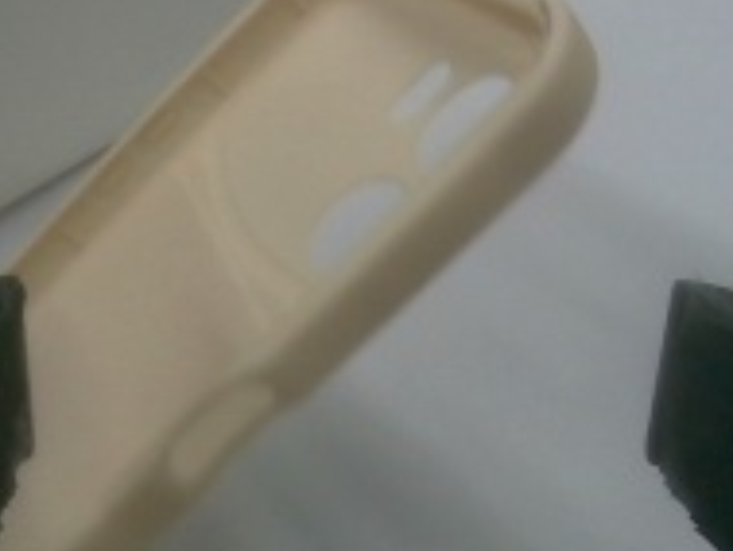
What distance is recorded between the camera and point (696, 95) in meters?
0.286

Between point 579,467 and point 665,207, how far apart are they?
89 mm

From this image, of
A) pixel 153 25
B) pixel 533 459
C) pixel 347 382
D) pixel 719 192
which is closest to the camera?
pixel 533 459

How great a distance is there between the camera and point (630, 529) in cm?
19.6

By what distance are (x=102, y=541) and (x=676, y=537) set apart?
12.9 cm

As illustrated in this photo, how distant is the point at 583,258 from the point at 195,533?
131 mm

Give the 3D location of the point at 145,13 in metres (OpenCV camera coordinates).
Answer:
(-0.079, -0.093, 0.291)

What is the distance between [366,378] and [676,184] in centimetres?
11.1

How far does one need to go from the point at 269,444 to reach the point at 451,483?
0.160ft

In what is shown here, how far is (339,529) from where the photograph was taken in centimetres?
20.6

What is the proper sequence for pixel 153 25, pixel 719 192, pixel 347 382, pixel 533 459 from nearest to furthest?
1. pixel 533 459
2. pixel 347 382
3. pixel 719 192
4. pixel 153 25

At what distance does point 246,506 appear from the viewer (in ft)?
0.697

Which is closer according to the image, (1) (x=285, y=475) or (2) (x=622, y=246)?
(1) (x=285, y=475)

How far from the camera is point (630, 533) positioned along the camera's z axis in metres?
0.196

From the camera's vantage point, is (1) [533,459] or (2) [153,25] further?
(2) [153,25]

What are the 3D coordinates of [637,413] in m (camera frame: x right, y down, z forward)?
(0.065, 0.034, 0.215)

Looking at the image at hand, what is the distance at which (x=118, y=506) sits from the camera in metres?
0.123

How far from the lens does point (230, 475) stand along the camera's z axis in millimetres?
219

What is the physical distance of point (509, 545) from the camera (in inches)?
7.78

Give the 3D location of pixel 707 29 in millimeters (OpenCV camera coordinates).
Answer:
(117, -86, 308)

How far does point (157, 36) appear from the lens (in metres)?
0.299

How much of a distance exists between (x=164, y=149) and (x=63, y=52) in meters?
0.113
